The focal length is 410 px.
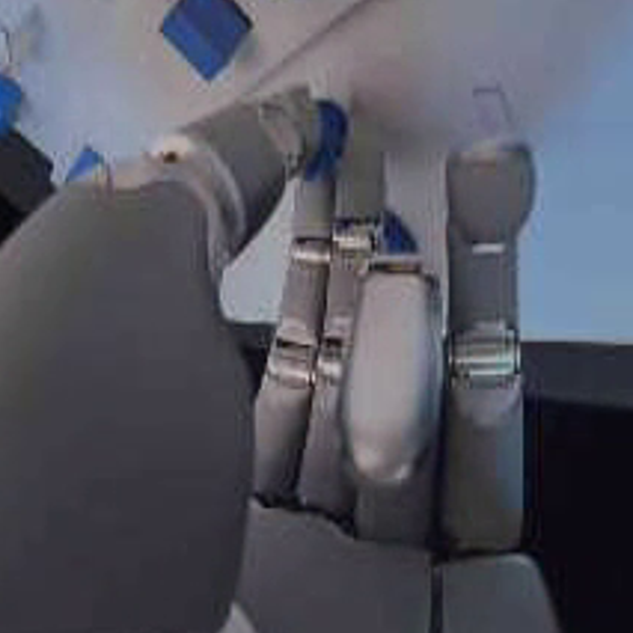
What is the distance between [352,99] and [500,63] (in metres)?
0.05

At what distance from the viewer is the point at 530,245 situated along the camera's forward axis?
5.77 inches

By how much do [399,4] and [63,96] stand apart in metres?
0.20

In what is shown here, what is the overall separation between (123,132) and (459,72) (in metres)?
0.18

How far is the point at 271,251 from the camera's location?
0.24 metres

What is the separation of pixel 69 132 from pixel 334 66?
0.20 m

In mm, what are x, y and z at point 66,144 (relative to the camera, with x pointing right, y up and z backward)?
(-176, 99, -239)

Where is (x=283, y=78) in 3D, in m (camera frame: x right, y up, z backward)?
(-0.009, 0.066, -0.130)

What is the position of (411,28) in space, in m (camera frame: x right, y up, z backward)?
(0.029, 0.062, -0.100)

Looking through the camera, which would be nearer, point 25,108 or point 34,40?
point 34,40

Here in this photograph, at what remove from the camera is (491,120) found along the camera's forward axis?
4.44 inches

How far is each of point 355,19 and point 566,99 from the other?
62mm

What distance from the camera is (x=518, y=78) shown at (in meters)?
0.10

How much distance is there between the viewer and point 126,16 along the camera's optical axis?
12.5 centimetres

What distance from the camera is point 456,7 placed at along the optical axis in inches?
3.55

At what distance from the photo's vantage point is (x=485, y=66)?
100mm

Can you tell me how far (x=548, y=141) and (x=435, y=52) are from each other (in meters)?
0.04

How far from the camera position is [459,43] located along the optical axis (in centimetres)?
9.8

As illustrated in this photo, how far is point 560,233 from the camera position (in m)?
0.14
